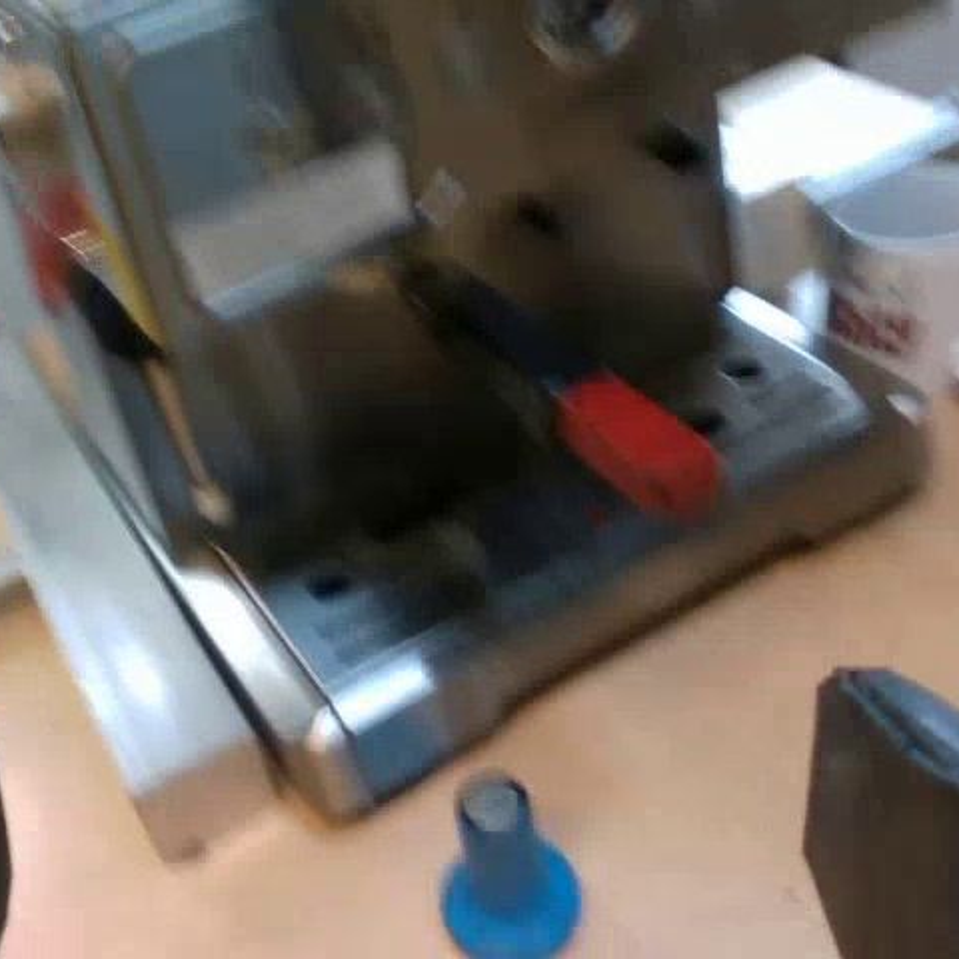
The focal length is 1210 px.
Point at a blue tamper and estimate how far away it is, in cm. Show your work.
Location: (512, 880)
Opposite edges: (448, 866), (570, 866)
Size in the image = 570 − 448 = 122 px
Actual size ≈ 4.5 cm
Distance from the camera = focal length × actual size / size in the image = 1210 × 4.5 / 122 = 44.6 cm
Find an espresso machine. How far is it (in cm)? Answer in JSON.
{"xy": [316, 360], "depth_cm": 51.7}
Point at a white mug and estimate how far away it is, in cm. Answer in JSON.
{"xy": [896, 262], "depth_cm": 55.8}
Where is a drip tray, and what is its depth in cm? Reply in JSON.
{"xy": [598, 552], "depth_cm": 49.7}
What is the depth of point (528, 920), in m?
0.425
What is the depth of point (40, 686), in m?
0.573
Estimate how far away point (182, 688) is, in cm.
48.8
